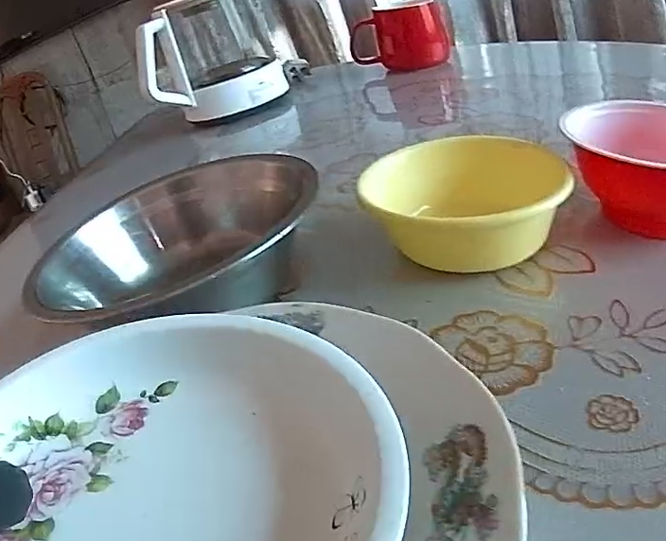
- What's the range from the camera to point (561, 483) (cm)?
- ~17.8 centimeters
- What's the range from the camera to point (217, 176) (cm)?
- ~36.0 centimeters
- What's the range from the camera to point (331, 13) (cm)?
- ~177.0 centimeters
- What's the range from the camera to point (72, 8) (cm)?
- ~189.9 centimeters
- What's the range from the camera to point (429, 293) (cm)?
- ~28.9 centimeters
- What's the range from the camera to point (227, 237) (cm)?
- ~35.2 centimeters
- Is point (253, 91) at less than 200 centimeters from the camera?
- yes
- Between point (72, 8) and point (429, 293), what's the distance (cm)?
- ~215.7 centimeters
